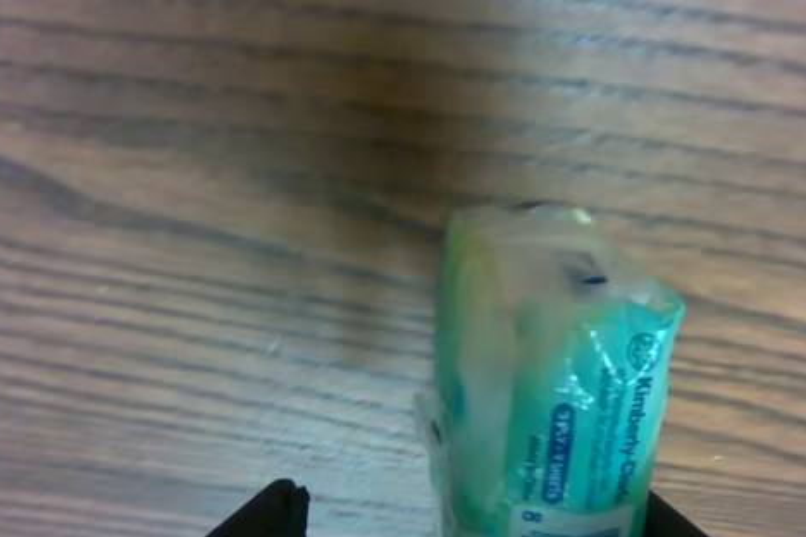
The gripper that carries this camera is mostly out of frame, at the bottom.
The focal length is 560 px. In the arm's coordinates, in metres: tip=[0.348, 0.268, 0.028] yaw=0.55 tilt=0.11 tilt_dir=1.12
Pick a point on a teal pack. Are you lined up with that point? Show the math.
Teal pack: pixel (558, 319)
Going straight down, the gripper lands at: (474, 512)
Offset right in the image: about 0.008 m
Offset up in the image: about 0.042 m
Image right, in the arm's axes = (cos(yaw), sin(yaw)) = (cos(0.55), sin(0.55)) = (0.853, 0.523)
Image up, in the arm's axes = (-sin(yaw), cos(yaw)) = (-0.523, 0.853)
Move = offset right * image right + offset up * image up = 0.008 * (0.853, 0.523) + 0.042 * (-0.523, 0.853) = (-0.015, 0.040) m
Goal = tip + move = (0.348, 0.268) + (-0.015, 0.040) = (0.333, 0.308) m
Length of the move = sqrt((-0.015)^2 + 0.040^2) = 0.043 m
Lined up (within 0.02 m)? 0.043 >= 0.02, so no
